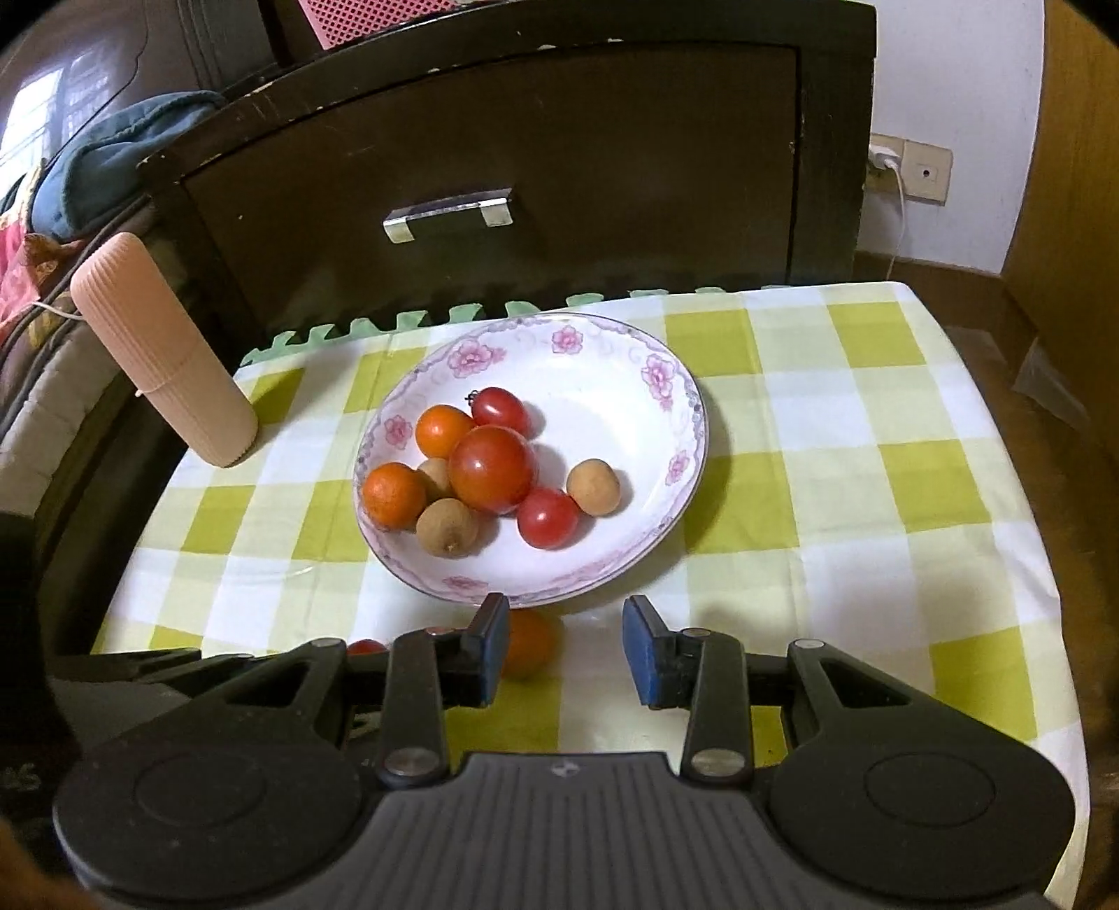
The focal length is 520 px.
Do you think the orange @ (394, 494) or the floral plate is closer to the camera? Tell me briefly. The orange is the nearer one.
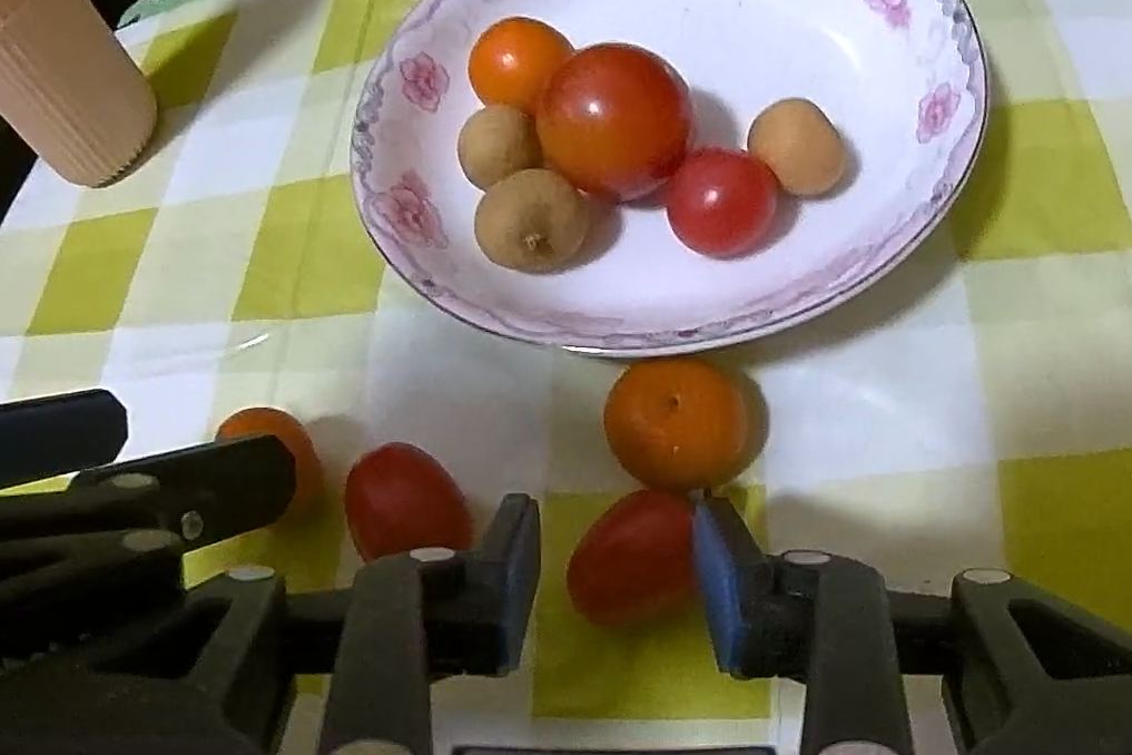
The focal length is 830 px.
Do you think the tan ribbed roll or the orange fruit @ (676, 418) is closer to the camera? Tell me briefly. The orange fruit is the nearer one.
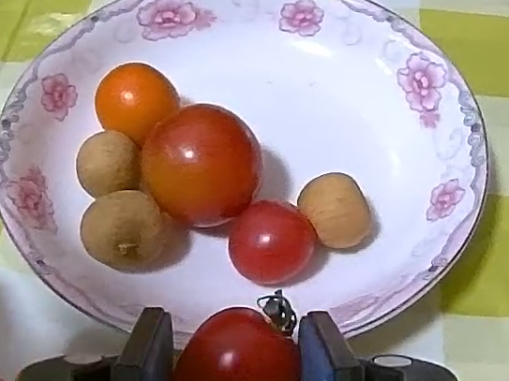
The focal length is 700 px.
Do you think the small red tomato @ (237, 366) or the floral plate is closer to the camera? Tell me briefly. The small red tomato is the nearer one.
